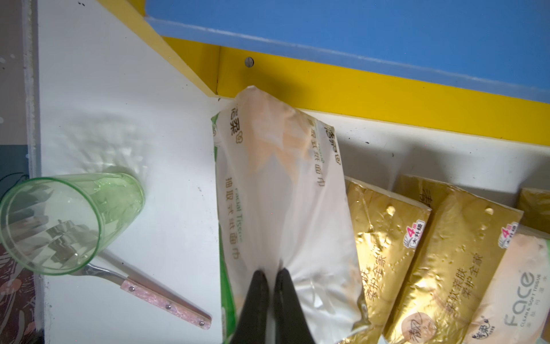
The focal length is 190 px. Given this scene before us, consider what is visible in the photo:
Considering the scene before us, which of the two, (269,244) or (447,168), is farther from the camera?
(447,168)

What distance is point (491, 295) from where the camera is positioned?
20.2 cm

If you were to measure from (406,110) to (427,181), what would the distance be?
7.8 centimetres

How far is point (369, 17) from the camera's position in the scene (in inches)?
3.20

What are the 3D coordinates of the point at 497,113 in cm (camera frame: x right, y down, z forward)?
(26.7, -6.0, 22.7)

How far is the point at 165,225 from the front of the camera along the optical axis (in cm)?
23.2

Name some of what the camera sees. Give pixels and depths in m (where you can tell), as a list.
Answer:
- pink-handled fork (167, 303): 0.236 m
- clear green cup (65, 220)
- white pack (282, 193): 0.099 m

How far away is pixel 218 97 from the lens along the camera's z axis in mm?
217

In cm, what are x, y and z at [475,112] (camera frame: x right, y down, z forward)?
(23.9, -6.1, 22.5)

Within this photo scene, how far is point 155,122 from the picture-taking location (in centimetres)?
21.6

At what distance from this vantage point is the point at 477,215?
0.580 ft

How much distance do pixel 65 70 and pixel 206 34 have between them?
0.232 metres

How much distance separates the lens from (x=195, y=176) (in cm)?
22.7

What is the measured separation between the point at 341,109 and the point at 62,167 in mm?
319

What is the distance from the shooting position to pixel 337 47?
8.2cm

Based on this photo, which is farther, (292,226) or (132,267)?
(132,267)

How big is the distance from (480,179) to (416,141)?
0.340 feet

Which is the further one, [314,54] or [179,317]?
[179,317]
